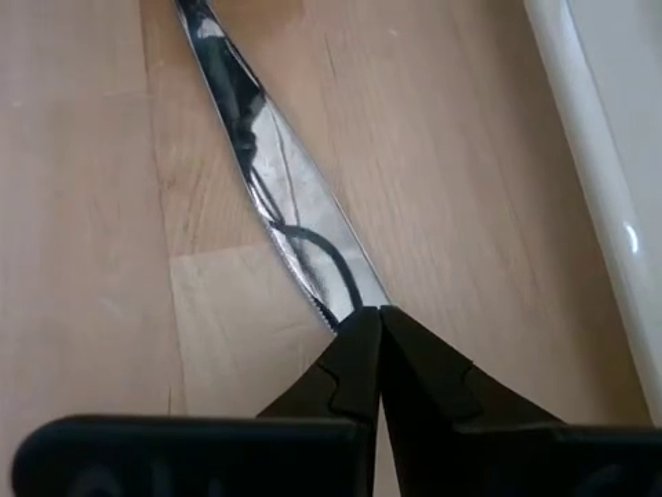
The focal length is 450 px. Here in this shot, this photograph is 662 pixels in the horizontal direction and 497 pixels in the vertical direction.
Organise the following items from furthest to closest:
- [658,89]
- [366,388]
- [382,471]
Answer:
1. [658,89]
2. [382,471]
3. [366,388]

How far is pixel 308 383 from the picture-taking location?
67 millimetres

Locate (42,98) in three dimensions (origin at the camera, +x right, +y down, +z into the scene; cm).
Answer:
(-6.1, -3.1, 9.2)

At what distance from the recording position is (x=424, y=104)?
4.07 inches

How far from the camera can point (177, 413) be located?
0.274ft

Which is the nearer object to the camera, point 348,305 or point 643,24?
point 348,305

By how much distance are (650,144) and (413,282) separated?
7.0cm

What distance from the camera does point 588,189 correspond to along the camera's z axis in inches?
3.97

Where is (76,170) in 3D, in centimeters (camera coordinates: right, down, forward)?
(-5.2, -1.6, 9.0)

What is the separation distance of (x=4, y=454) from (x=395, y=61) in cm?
11.2

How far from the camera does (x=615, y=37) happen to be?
115mm

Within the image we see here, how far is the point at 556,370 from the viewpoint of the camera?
97 mm

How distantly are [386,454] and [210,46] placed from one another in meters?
0.10

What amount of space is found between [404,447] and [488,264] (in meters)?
0.04

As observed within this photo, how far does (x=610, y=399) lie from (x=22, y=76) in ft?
0.47

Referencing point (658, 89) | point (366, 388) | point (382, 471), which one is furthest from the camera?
point (658, 89)

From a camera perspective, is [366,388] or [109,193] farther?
[109,193]

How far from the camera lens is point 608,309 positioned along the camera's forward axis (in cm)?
10.0

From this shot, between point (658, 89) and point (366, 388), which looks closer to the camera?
point (366, 388)

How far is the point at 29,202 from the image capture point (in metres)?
0.09

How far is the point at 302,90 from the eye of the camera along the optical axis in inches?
3.86

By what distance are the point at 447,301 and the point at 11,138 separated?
0.10m

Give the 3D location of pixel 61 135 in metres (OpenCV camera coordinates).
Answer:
(-0.056, -0.023, 0.091)
